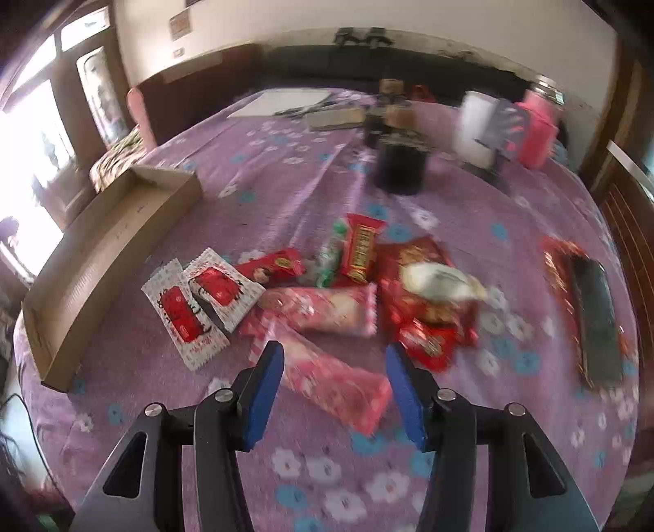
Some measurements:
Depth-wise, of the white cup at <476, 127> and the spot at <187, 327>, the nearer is the spot at <187, 327>.
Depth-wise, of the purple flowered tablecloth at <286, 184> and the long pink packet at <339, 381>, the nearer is the long pink packet.
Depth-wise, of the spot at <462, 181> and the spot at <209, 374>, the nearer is the spot at <209, 374>.
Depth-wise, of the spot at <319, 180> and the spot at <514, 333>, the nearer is the spot at <514, 333>.
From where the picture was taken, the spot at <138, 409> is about 13.8 cm away.
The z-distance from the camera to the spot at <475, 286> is 15.5 cm.
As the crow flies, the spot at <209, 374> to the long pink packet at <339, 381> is 9.5 cm.
